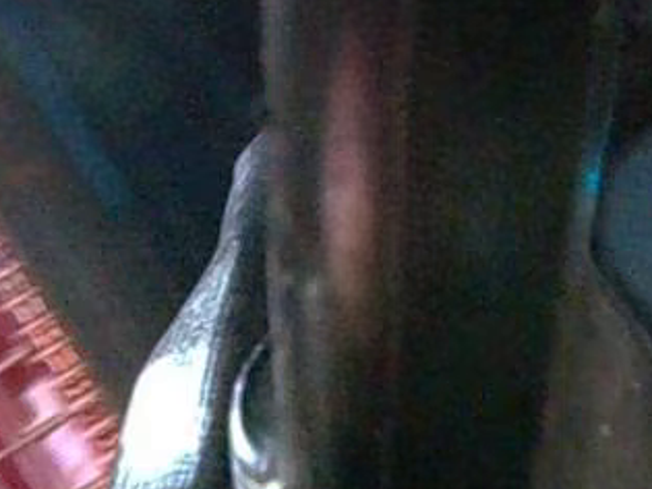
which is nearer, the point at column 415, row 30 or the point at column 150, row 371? the point at column 415, row 30
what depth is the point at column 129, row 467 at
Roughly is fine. 64 mm
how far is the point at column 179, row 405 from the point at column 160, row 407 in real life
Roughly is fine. 2 mm
